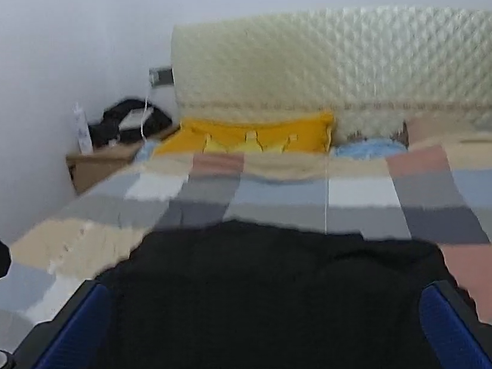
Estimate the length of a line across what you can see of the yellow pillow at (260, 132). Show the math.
Physical size ≈ 61.3 cm
Endpoints: (175, 133), (331, 132)
Apparent size = √((331 − 175)² + (133 − 132)²) = 156 px
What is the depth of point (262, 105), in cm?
147.5
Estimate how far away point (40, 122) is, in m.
1.402
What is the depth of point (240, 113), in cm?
151.5
